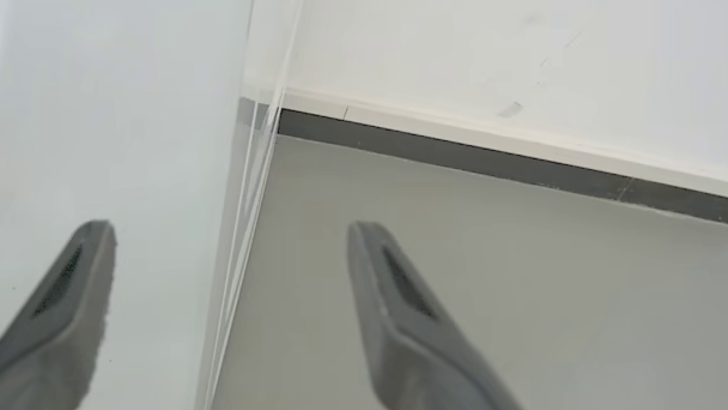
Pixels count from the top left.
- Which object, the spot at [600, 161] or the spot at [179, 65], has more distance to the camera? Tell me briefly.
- That would be the spot at [600, 161].
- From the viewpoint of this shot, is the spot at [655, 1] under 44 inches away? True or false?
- True
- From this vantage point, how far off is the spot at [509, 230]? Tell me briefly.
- About 32.8 inches from the camera.
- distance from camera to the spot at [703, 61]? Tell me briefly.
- Somewhere near 32.1 inches.
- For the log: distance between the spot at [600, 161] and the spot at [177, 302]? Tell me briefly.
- 30.5 inches or so.
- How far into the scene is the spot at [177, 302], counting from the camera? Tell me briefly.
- Roughly 8.8 inches.
